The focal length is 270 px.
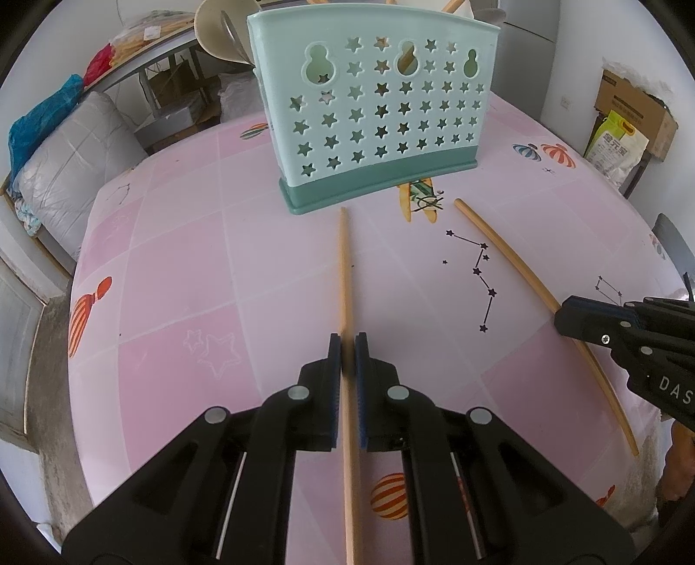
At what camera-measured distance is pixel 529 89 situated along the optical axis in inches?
48.50

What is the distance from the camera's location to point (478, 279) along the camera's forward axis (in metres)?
0.151

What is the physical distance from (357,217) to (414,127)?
8.2 centimetres

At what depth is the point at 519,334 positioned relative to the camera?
127 mm

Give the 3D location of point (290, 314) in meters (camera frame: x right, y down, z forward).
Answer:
(-0.032, 0.021, 0.144)

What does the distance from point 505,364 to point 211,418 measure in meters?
0.135

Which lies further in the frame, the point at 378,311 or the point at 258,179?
the point at 258,179

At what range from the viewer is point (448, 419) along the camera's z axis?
70mm

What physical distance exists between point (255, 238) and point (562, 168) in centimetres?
36.1

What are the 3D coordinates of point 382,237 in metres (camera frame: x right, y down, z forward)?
(0.022, -0.026, 0.174)

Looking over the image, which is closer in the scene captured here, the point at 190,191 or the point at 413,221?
the point at 413,221

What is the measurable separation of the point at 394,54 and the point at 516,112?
16.46 inches

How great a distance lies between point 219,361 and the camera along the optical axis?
0.127 meters

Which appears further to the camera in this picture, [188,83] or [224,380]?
[188,83]

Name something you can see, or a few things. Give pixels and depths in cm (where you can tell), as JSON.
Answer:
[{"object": "cardboard box", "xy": [639, 104]}, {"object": "blue bag", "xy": [39, 126]}, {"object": "mint-green plastic holder", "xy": [374, 108], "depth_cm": 14.8}]

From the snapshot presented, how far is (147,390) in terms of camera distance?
11.4 centimetres

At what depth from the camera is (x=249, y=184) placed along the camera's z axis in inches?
8.61

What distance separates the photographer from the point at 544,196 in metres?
0.201
